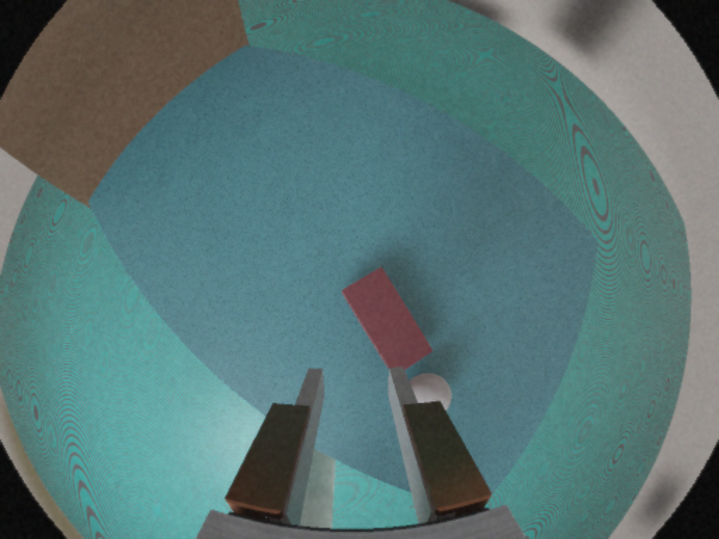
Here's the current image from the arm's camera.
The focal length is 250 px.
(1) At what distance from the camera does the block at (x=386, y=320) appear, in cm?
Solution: The range from the camera to the block at (x=386, y=320) is 26.9 centimetres.
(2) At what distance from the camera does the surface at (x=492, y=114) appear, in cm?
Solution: The range from the camera to the surface at (x=492, y=114) is 126.7 centimetres.
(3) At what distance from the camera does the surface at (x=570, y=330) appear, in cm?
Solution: The range from the camera to the surface at (x=570, y=330) is 31.6 centimetres.
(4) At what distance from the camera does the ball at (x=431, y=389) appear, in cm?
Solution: The range from the camera to the ball at (x=431, y=389) is 23.7 centimetres.
